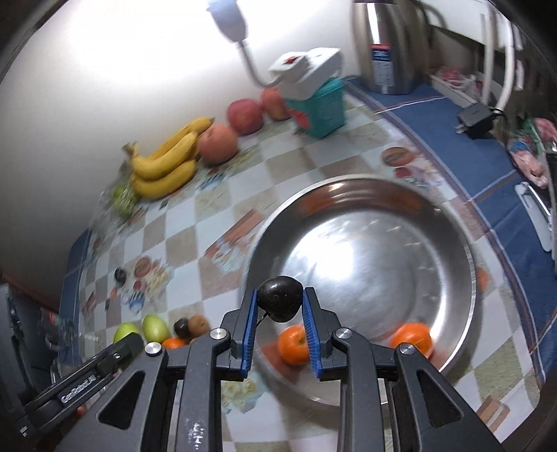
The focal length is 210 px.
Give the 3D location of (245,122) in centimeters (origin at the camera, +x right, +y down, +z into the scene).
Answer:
(-6.1, -22.0, 35.7)

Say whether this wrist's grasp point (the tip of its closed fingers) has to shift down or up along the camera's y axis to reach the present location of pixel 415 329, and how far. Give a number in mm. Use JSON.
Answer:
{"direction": "down", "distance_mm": 39}

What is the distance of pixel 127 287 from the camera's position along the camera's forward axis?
1.045ft

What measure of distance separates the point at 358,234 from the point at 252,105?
31.0cm

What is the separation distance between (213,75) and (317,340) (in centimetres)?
48.9

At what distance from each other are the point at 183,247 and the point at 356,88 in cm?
47.4

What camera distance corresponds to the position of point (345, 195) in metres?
0.231

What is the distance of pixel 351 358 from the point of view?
6.1cm

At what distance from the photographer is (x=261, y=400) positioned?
17.6 centimetres

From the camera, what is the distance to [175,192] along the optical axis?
0.383 m

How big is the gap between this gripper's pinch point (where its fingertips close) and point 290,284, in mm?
17

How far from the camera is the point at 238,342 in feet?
0.238

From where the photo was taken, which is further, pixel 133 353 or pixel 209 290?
pixel 209 290

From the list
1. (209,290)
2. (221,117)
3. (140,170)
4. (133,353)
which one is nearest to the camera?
(133,353)

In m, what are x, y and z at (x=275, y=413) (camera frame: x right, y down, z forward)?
(-0.001, 0.179, 0.165)

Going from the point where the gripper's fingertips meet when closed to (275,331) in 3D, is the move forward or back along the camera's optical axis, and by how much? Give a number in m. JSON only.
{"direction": "forward", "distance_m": 0.071}

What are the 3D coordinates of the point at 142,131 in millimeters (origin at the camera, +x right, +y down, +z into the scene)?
(-320, -258, 387)

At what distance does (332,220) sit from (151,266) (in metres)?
0.295

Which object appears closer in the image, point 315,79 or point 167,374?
point 167,374

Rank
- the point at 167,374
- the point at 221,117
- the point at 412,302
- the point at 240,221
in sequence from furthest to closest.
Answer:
the point at 221,117 > the point at 240,221 > the point at 412,302 > the point at 167,374

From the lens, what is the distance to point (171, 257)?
0.306 metres

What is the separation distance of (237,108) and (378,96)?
0.949 ft

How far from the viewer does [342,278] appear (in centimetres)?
21.1

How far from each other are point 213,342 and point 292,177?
0.259m

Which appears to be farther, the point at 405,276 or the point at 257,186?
the point at 257,186

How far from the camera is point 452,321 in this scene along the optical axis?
0.452 ft

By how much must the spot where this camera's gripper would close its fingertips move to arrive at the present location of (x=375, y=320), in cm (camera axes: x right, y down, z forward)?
(9.4, 4.2, 5.2)
